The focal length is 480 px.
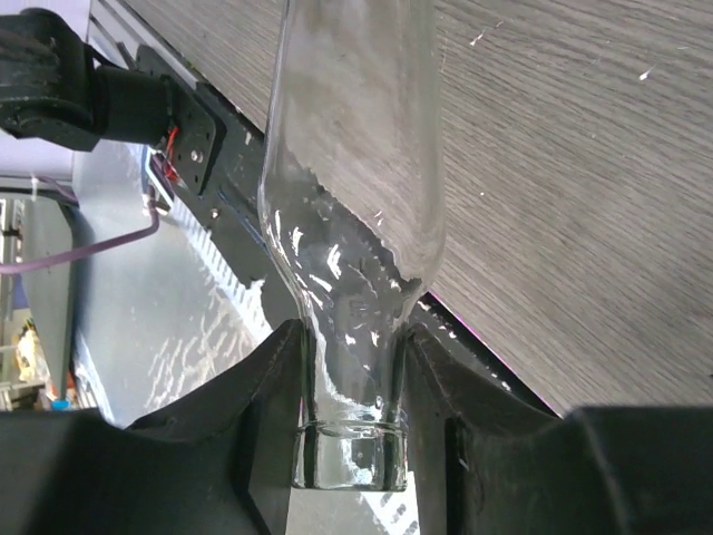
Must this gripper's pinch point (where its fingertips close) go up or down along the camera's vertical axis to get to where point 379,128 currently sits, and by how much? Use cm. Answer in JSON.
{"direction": "up", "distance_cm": 5.8}

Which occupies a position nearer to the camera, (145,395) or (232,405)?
(232,405)

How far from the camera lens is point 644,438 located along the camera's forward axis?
0.104 feet

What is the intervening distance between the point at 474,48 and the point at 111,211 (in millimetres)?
524

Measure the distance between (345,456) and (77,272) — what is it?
75.0 cm

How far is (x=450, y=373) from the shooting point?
0.099 m

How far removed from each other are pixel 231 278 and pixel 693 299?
0.317m

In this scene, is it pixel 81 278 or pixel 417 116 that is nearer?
pixel 417 116

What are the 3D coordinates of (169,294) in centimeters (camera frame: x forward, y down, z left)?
(48.5, 2.8, 18.7)

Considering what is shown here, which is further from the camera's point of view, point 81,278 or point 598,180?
point 81,278

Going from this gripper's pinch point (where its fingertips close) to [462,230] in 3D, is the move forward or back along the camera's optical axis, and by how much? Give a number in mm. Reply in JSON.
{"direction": "forward", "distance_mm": 86}

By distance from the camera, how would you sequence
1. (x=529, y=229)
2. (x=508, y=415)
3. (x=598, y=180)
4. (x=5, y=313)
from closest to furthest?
(x=508, y=415), (x=598, y=180), (x=529, y=229), (x=5, y=313)

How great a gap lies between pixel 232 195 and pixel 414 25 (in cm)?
26.8

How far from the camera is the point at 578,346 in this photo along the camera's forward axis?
19.6 cm

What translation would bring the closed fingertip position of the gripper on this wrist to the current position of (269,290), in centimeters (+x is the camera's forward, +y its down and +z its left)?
(20.5, -0.3, 6.3)

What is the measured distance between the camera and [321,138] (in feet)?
0.437

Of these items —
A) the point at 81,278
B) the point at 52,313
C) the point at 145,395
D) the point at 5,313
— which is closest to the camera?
the point at 145,395

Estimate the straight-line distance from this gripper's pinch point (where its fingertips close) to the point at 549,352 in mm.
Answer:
103

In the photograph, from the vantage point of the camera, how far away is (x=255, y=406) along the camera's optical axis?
8.2 cm

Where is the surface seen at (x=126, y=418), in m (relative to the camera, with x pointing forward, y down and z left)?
(0.604, 0.190, 0.290)

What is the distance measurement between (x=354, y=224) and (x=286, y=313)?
21.9 centimetres

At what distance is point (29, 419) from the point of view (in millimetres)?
33

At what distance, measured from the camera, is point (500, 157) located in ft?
0.717

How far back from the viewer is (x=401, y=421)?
12.9 cm

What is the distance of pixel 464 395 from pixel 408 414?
0.159 feet

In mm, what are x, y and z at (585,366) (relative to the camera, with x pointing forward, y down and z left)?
(194, 40, -94)

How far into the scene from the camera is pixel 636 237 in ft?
0.587
